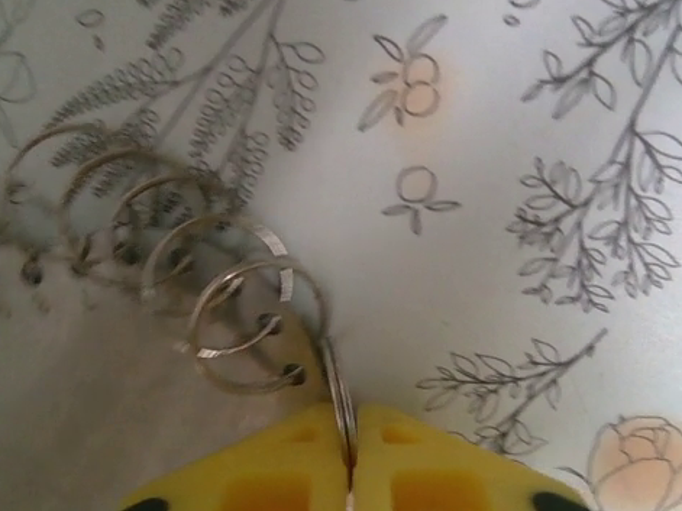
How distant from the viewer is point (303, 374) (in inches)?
3.81

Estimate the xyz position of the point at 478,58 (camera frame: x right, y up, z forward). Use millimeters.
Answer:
(20, 28, 79)

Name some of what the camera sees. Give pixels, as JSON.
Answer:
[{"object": "keyring", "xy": [215, 352]}]

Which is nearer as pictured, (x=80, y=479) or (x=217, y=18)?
(x=217, y=18)

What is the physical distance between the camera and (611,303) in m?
0.084

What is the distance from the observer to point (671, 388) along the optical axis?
86 millimetres

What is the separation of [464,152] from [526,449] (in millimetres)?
50

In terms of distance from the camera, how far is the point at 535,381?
90 millimetres

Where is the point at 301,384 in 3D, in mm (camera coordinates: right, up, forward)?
(-7, -22, 97)

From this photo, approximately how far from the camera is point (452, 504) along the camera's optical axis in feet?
0.243

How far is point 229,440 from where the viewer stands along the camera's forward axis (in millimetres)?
103

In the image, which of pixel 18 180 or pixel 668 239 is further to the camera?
pixel 18 180

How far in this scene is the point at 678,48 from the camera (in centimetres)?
7.4

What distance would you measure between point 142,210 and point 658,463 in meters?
0.094

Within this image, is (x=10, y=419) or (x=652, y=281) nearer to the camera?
(x=652, y=281)

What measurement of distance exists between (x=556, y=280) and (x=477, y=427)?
2.8 centimetres

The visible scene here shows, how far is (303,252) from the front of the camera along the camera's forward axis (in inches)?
3.64
